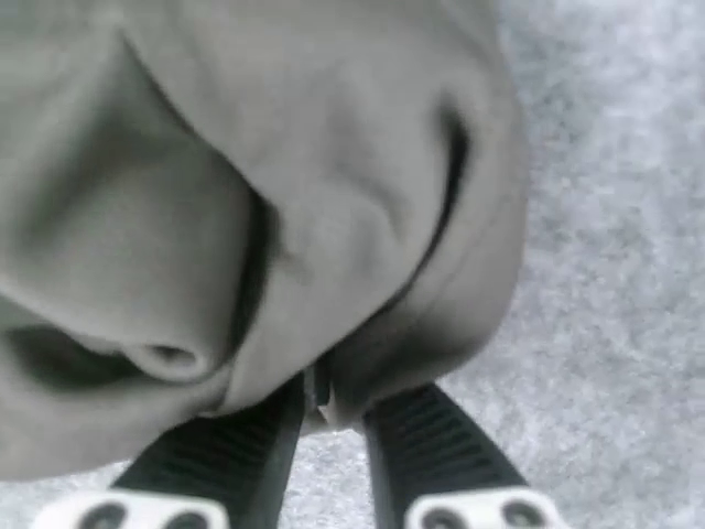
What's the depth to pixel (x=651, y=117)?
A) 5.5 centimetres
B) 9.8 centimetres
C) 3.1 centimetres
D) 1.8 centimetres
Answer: B
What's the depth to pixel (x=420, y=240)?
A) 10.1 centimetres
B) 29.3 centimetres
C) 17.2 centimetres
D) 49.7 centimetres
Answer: A
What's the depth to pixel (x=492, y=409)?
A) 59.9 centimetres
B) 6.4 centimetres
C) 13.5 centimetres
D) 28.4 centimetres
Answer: C
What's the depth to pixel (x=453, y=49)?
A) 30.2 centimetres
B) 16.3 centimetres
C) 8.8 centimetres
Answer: C
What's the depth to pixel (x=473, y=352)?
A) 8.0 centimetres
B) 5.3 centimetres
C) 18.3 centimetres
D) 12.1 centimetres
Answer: D
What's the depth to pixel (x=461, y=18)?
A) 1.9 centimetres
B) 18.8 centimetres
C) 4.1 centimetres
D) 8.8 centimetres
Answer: D
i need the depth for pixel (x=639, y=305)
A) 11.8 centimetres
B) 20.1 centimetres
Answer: A
